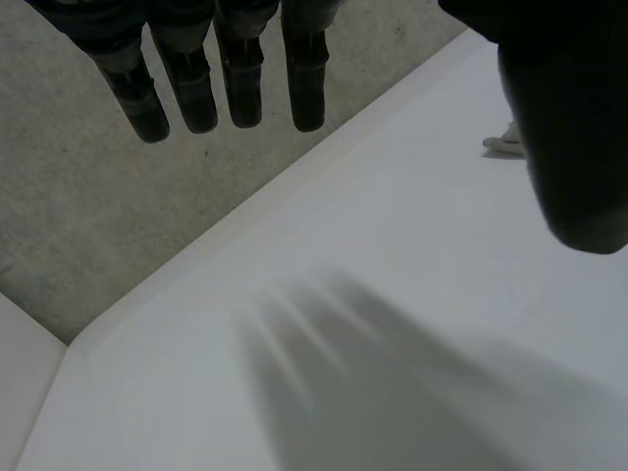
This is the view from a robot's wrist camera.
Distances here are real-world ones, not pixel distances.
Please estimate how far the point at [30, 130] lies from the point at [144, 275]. Around 0.254 metres
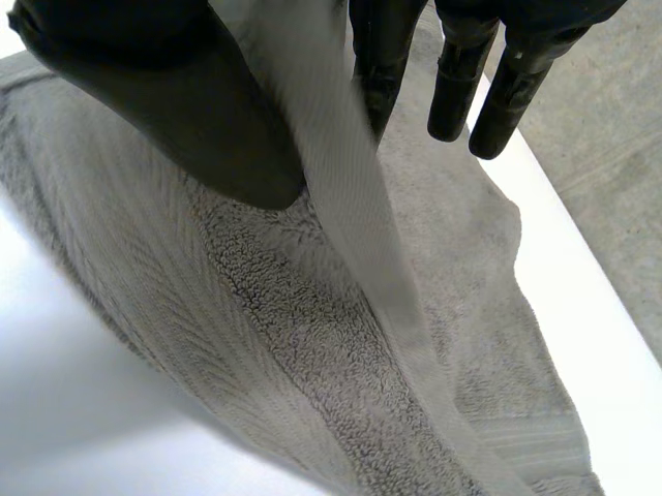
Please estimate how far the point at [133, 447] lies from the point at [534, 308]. Around 0.426 metres
